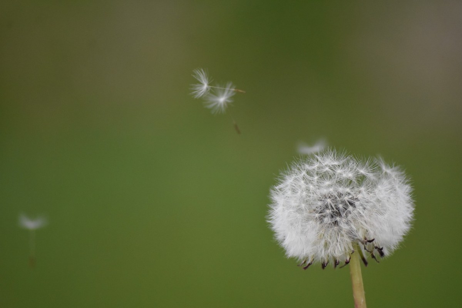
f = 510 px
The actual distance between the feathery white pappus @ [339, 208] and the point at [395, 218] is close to 1.5 cm.
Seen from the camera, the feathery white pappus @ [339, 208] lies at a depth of 13.6 cm.
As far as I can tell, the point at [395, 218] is 13.7 cm from the camera.
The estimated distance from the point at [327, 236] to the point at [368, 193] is 1.7 cm.
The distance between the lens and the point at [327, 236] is 13.5 cm.
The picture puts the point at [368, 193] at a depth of 13.8 cm.
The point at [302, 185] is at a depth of 14.4 cm.
